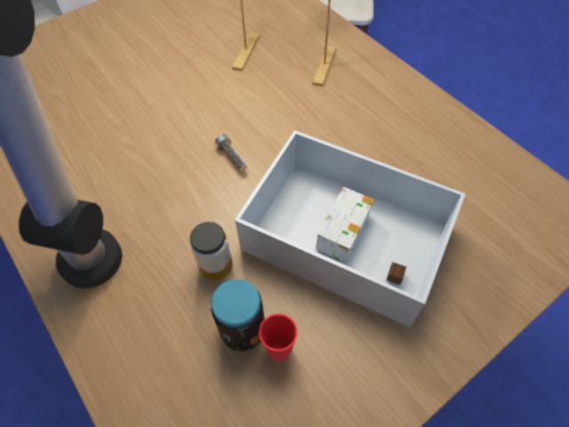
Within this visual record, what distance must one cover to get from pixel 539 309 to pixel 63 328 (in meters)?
0.937

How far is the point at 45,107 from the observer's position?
124.0 cm

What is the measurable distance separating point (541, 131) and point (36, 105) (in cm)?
219.3

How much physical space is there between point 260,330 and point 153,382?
23.1 centimetres

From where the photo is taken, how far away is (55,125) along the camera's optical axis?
1202 mm

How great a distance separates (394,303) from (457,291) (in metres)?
0.172

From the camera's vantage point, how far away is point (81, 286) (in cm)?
94.0

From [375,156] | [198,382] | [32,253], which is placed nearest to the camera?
[198,382]

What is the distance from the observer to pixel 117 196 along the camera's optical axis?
1.079m

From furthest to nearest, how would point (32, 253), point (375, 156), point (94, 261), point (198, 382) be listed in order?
1. point (375, 156)
2. point (32, 253)
3. point (94, 261)
4. point (198, 382)

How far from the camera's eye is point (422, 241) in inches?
39.42

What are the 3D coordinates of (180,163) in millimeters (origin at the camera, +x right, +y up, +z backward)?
(-254, 122, -1130)

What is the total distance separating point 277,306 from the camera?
3.046 ft

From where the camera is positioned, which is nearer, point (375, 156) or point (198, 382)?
point (198, 382)

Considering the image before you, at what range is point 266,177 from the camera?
0.953m

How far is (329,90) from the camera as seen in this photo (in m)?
1.262

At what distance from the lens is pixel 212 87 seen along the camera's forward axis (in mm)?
1273

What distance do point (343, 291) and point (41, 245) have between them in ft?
1.870

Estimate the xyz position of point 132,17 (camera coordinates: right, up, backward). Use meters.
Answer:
(-0.476, 0.611, -1.449)

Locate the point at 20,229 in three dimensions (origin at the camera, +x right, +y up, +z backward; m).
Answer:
(-0.468, -0.028, -0.822)

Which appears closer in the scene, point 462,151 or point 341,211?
point 341,211

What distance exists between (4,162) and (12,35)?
65.2cm

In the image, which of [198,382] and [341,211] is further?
[341,211]
